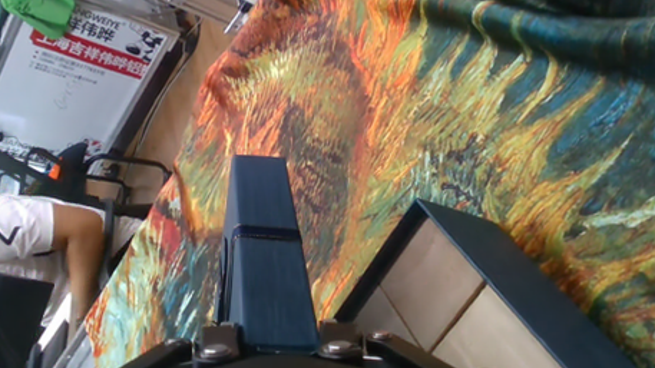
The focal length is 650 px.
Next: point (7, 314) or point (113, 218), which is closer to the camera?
Point (7, 314).

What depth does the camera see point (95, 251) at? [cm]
161 centimetres.

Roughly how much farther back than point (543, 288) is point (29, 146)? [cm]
277 centimetres.

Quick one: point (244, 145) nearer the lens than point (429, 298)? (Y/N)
N.

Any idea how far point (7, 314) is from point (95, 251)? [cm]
42 centimetres.

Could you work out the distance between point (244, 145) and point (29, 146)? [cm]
280 centimetres.

